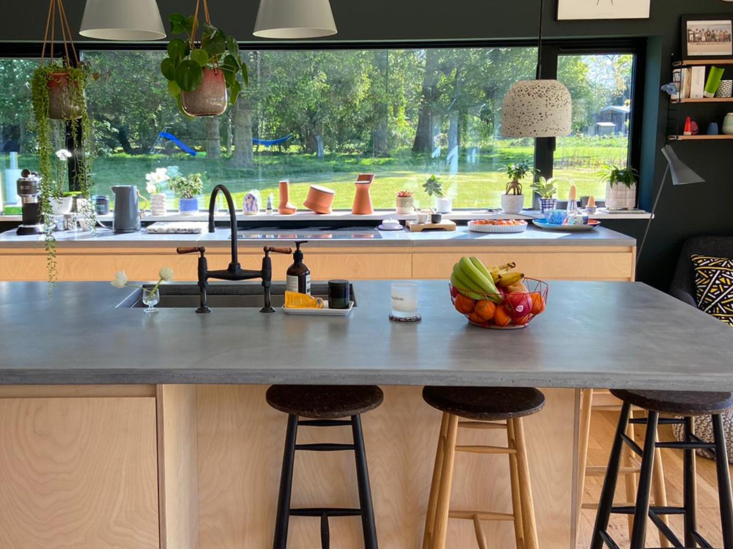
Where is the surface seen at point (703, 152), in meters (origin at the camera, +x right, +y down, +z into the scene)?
(1.98, -0.72, 4.87)

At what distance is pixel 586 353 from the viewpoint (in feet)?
6.83

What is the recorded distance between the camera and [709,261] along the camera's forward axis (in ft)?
15.4

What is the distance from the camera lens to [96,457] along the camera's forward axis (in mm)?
1960

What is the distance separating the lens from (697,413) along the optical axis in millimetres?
2283

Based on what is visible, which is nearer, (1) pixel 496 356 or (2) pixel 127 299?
(1) pixel 496 356

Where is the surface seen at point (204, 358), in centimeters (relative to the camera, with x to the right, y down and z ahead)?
(-41, 21, 197)

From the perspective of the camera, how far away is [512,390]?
2.32 m

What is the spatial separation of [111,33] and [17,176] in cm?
258

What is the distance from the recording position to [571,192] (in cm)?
513

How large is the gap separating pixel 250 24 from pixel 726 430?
330 cm

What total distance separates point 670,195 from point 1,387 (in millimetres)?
4130

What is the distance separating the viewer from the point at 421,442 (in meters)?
2.51

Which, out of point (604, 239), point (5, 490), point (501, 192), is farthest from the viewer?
point (501, 192)

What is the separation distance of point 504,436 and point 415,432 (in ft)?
1.33

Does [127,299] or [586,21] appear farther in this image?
[586,21]

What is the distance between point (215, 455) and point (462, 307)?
0.88 meters

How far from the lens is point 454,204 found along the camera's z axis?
5.21 meters

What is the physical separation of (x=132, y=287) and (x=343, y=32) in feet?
7.94

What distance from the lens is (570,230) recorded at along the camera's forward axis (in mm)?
4663

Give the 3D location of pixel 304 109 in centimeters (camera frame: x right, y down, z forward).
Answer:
(-40, -105, 504)

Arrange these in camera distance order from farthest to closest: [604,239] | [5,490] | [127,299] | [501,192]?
1. [501,192]
2. [604,239]
3. [127,299]
4. [5,490]
